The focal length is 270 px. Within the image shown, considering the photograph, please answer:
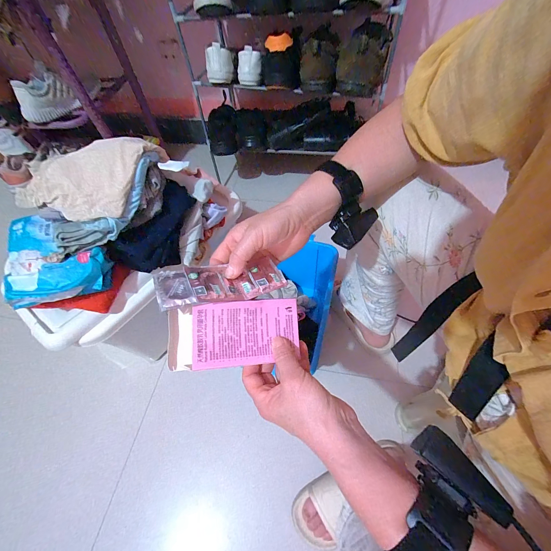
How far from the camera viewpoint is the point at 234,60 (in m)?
0.750

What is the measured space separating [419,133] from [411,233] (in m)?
0.141

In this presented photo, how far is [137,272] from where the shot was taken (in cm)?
49.8

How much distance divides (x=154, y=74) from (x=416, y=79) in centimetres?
116.1

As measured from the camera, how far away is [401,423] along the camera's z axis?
602mm

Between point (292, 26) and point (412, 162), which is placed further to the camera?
point (292, 26)

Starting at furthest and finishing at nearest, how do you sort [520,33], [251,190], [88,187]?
[251,190] > [88,187] > [520,33]

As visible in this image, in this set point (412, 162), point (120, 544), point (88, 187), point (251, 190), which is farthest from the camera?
point (251, 190)

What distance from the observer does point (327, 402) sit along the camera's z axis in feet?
0.799

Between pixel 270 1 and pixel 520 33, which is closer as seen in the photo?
pixel 520 33

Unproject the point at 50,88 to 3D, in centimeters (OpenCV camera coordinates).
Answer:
(-62.9, -52.1, 74.2)

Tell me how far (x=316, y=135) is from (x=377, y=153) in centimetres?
62.2

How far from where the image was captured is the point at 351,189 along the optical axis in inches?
12.83

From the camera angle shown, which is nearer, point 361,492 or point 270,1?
point 361,492

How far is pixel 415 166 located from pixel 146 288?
492mm

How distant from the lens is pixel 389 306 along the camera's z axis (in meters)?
0.565

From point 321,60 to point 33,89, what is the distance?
2.586ft

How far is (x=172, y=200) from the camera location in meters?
0.471

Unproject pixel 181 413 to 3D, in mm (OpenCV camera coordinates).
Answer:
(-231, 339, 654)

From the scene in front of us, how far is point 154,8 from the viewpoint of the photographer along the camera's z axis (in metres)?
0.811

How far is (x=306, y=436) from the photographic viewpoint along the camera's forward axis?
23.4cm

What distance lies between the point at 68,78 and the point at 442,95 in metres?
0.934

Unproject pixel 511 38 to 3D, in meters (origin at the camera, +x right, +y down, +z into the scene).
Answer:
(0.163, -0.163, 0.183)
